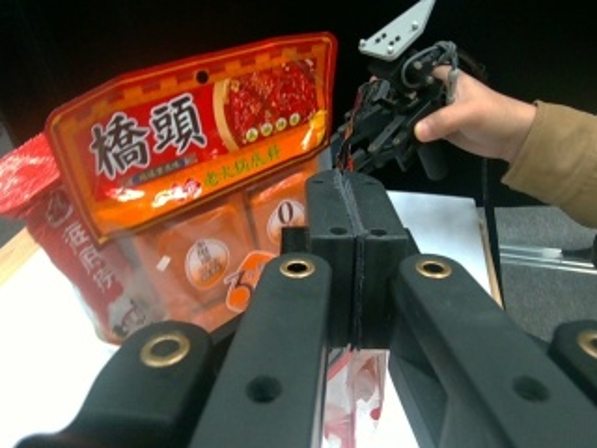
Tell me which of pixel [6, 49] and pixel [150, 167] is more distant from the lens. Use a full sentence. Comparing how far pixel [6, 49] and pixel [150, 167] are from the camera, the farther is pixel [6, 49].
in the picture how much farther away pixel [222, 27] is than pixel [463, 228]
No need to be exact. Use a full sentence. The difference in camera distance, pixel [222, 27] minus pixel [463, 228], is 63 cm.
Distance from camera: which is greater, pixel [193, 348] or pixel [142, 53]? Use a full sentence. As for pixel [193, 348] and pixel [142, 53], the farther away is pixel [142, 53].
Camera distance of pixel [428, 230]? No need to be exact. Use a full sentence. The camera is separated from pixel [428, 230] by 47 cm.
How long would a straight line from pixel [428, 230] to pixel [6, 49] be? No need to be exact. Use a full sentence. The vector from pixel [428, 230] to pixel [6, 49] has a length of 132 cm.
